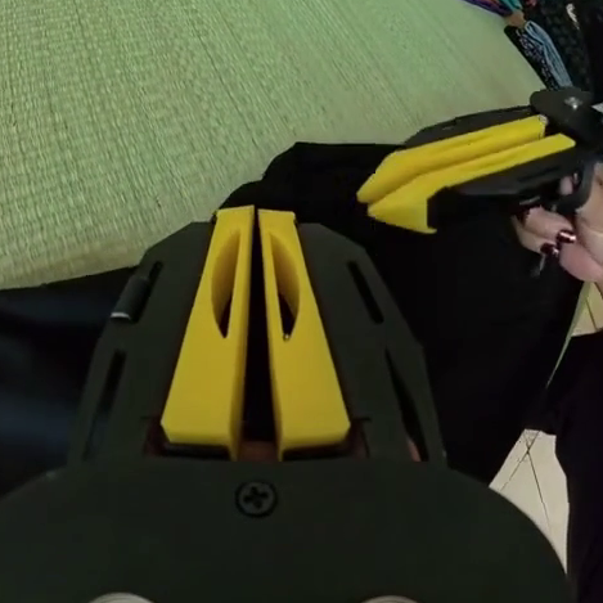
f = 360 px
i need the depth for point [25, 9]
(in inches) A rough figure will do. Approx. 7 in.
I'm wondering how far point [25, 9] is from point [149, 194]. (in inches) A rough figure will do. Approx. 9 in.
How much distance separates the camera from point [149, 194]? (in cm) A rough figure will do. Approx. 22 cm.
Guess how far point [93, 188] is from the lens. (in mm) Approx. 200 mm.
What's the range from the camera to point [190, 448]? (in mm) Approx. 66 mm.
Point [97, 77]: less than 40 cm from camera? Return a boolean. True
